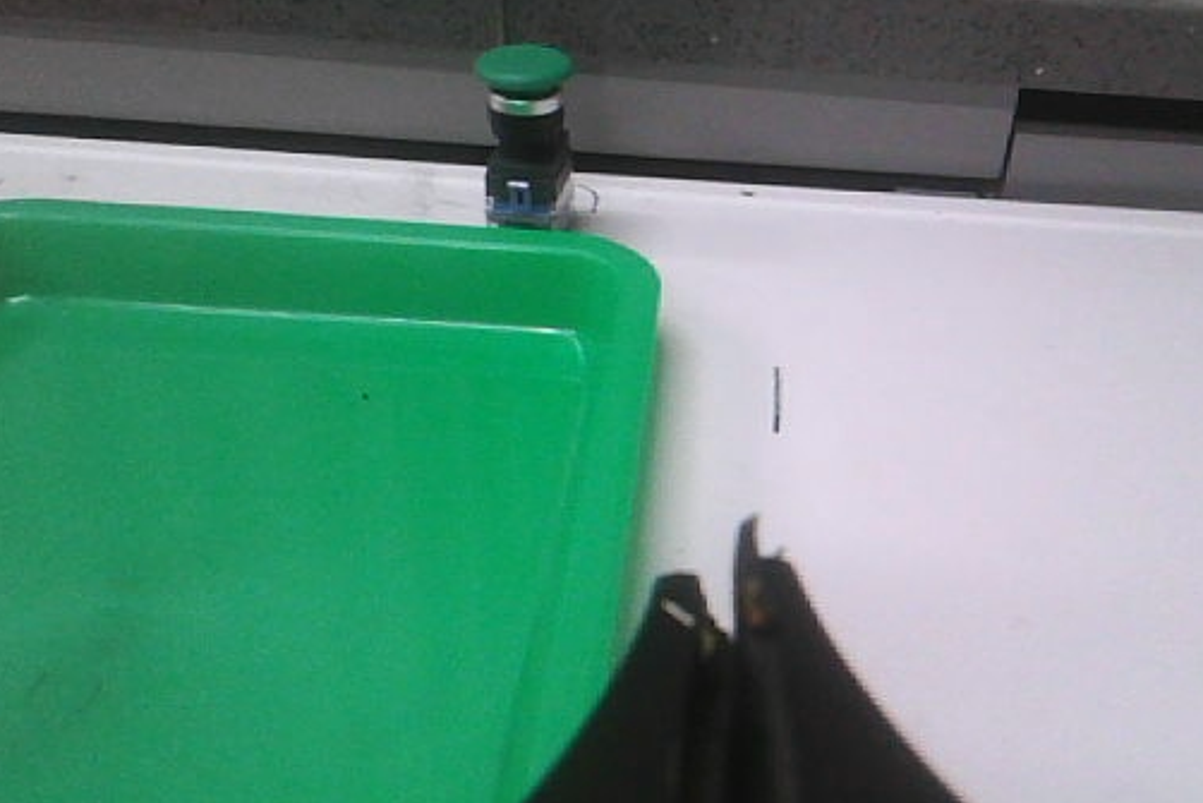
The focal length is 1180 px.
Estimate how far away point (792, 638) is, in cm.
9.6
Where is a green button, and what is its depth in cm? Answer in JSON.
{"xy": [518, 70], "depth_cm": 44.5}
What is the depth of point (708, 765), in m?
0.084
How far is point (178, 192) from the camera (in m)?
0.505
